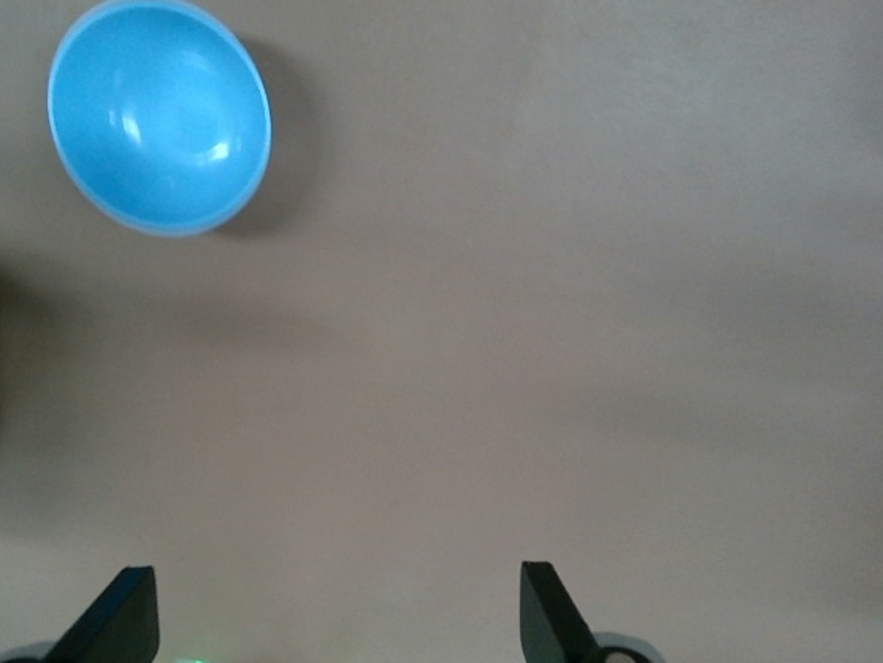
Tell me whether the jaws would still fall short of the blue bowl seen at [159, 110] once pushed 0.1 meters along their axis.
yes
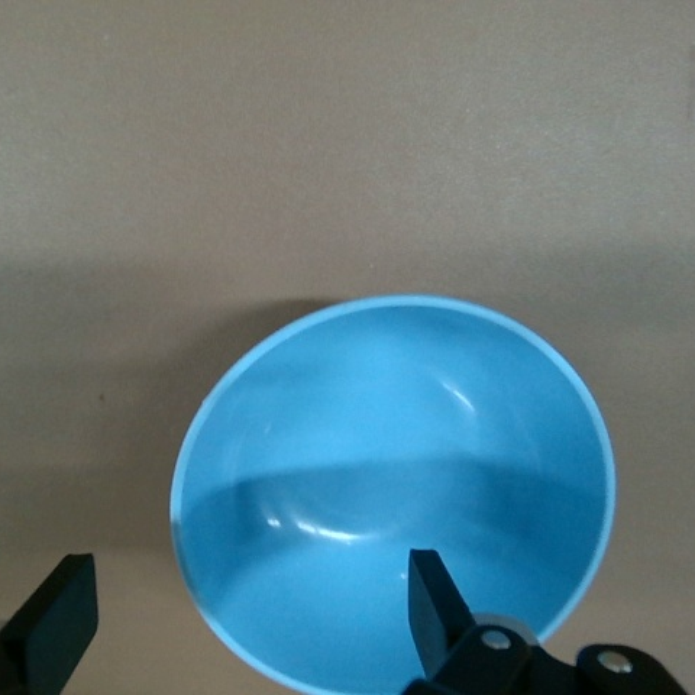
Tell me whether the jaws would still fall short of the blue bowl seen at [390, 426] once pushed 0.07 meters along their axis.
no
